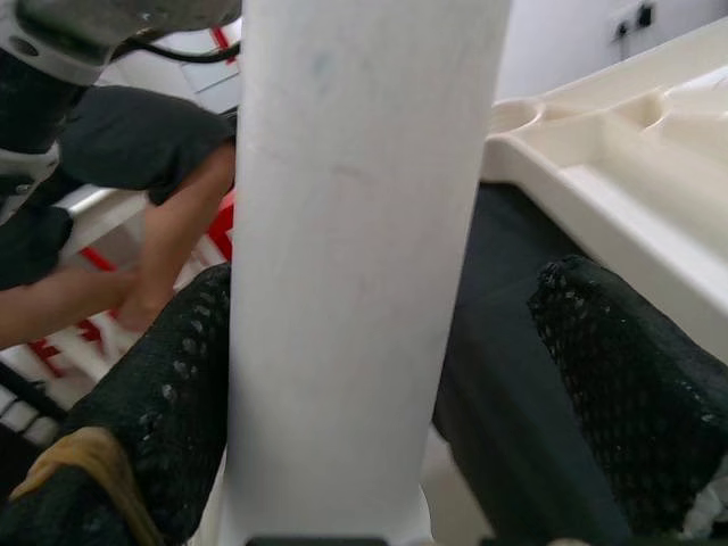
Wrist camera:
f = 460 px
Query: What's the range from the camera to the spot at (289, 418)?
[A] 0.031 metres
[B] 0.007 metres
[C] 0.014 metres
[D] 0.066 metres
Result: D
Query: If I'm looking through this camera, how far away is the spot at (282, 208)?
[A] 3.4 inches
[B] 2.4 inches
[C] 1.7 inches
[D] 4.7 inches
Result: B
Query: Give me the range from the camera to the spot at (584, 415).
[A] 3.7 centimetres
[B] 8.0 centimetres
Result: B
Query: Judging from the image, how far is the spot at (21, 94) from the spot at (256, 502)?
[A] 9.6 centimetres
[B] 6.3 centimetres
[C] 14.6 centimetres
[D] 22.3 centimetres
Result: D
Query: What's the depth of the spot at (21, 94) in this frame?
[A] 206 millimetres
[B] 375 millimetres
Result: A
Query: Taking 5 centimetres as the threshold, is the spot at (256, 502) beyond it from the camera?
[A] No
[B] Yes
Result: B
